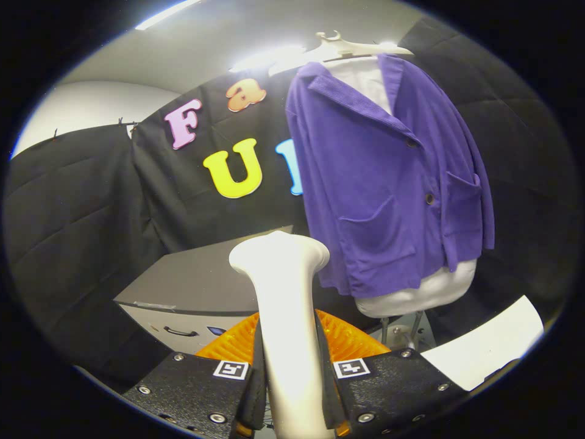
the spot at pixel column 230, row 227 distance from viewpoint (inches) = 41.6
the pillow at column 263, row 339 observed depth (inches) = Pillow not found
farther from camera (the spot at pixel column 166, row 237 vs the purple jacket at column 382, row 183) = spot at pixel column 166, row 237
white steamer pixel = column 284, row 286
